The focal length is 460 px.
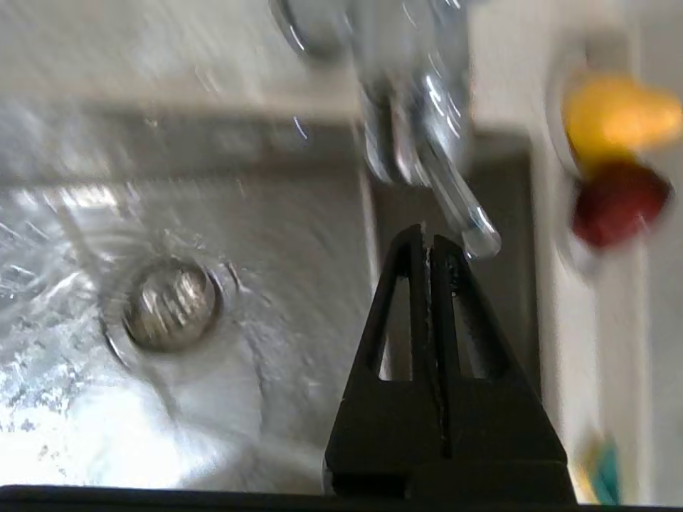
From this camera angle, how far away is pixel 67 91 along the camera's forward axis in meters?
0.150

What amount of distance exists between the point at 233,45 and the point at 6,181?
0.644 ft

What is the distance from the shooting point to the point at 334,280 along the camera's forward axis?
50.0 centimetres

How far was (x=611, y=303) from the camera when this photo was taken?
0.453 meters

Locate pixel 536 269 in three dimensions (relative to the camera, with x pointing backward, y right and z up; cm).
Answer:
(-40.7, 17.7, -1.2)

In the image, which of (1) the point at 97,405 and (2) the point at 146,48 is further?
(1) the point at 97,405

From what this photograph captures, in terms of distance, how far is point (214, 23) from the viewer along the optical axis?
0.181m

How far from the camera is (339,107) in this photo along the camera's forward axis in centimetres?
22.6

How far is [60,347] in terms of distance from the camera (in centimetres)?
33.6

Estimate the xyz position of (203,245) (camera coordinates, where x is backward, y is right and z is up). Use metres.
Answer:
(-0.403, -0.115, 0.009)

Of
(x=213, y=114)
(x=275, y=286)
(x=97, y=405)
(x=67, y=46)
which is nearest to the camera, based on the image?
(x=67, y=46)

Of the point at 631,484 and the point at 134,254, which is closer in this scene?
the point at 134,254

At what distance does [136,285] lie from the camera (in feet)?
1.210

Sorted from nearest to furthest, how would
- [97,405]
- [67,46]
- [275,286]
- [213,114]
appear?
[67,46], [213,114], [97,405], [275,286]

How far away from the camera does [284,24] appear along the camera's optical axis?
20.1 centimetres

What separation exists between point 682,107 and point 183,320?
0.449m

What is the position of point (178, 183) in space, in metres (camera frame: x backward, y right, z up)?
(-0.381, -0.128, 0.058)

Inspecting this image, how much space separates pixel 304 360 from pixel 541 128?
12.30 inches

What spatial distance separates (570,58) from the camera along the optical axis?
40.5cm

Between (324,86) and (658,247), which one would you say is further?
(658,247)

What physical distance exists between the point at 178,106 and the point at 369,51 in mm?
76

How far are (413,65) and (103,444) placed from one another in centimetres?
34.5

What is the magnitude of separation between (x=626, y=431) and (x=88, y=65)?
548 millimetres
